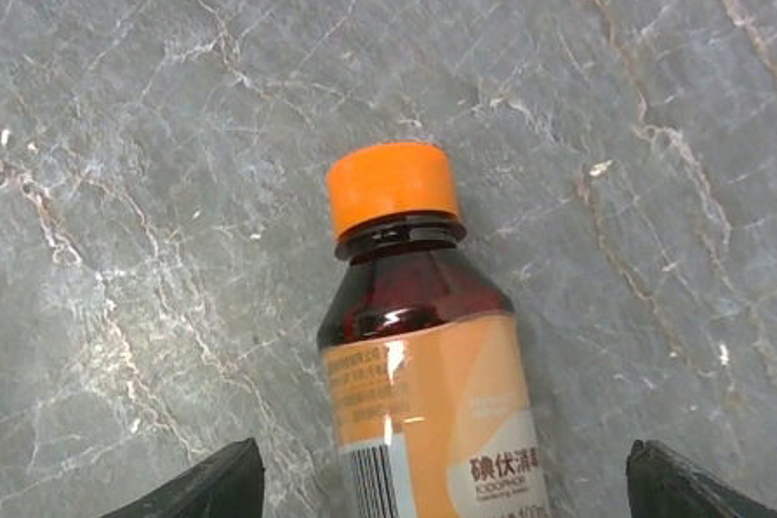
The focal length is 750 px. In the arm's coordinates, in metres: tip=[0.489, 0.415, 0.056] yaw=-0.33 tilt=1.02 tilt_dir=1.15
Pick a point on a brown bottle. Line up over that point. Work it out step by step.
Brown bottle: pixel (416, 334)
Where the gripper would land: (443, 455)
Offset right in the picture ≈ -0.006 m
Offset up in the picture ≈ 0.023 m
Picture right, in the arm's axes = (cos(yaw), sin(yaw)) = (cos(-0.33), sin(-0.33)) = (0.946, -0.324)
Picture up, in the arm's axes = (-sin(yaw), cos(yaw)) = (0.324, 0.946)
Move = offset right × picture right + offset up × picture up = -0.006 × (0.946, -0.324) + 0.023 × (0.324, 0.946) = (0.002, 0.024) m
Goal = tip + move = (0.489, 0.415) + (0.002, 0.024) = (0.491, 0.439) m
Distance to move = √(0.002² + 0.024²) = 0.024 m
Lined up already (within 0.02 m)? 0.024 ≥ 0.02, so no
